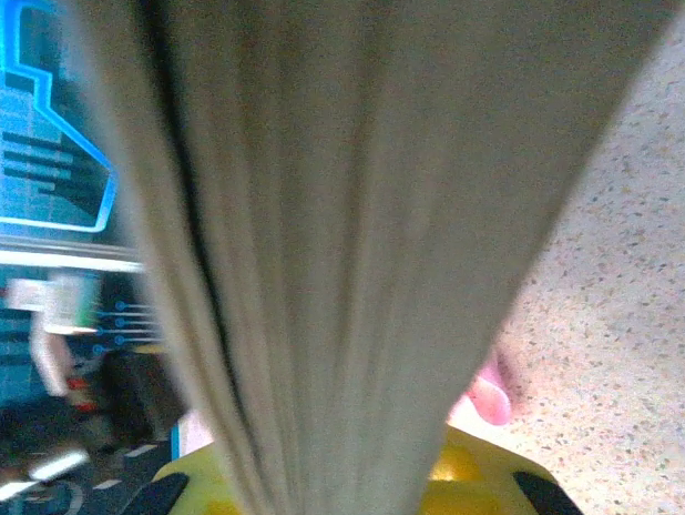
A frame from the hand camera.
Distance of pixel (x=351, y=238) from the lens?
5.6 cm.
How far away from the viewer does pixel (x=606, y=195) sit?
22.0 cm.
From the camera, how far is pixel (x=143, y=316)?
92.3 cm.
